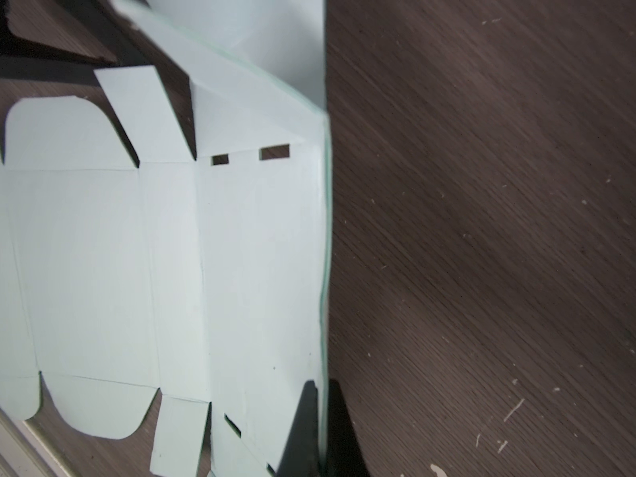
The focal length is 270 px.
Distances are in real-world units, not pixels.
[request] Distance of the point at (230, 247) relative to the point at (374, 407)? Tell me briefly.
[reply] roughly 12.6 cm
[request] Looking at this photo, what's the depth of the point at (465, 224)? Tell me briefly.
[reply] I'd say 14.7 cm.
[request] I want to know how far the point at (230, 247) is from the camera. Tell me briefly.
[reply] 15.4 cm, roughly.
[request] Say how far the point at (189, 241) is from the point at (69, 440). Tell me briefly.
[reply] I'd say 18.6 cm.
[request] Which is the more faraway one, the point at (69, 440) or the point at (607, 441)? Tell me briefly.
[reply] The point at (69, 440).
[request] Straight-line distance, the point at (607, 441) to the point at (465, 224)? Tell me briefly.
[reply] Just about 13.5 cm.
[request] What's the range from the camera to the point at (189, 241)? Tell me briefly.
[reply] I'd say 16.4 cm.
